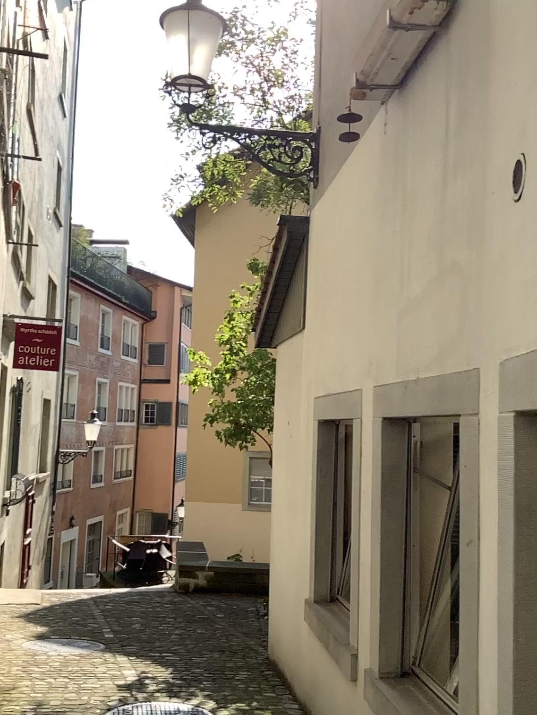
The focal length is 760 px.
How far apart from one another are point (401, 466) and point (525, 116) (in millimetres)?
1989

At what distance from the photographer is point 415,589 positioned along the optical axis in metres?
3.57

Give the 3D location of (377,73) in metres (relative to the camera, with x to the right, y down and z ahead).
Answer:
(0.47, -1.23, 3.30)

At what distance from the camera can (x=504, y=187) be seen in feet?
7.32

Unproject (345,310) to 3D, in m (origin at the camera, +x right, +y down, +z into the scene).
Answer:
(0.44, -0.27, 4.34)

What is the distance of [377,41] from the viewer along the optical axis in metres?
3.18

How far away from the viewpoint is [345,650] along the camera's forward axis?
13.2 feet

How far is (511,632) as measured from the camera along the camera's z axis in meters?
2.06

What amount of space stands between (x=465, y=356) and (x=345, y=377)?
65.2 inches

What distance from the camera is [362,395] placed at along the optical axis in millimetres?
3837

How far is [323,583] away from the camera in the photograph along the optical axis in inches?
196

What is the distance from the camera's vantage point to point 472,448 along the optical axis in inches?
97.6

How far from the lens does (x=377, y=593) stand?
3579 millimetres

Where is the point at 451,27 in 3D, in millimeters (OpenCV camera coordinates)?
(689, -1247, 2886)

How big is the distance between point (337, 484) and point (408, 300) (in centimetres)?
196

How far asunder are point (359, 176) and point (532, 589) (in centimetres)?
271
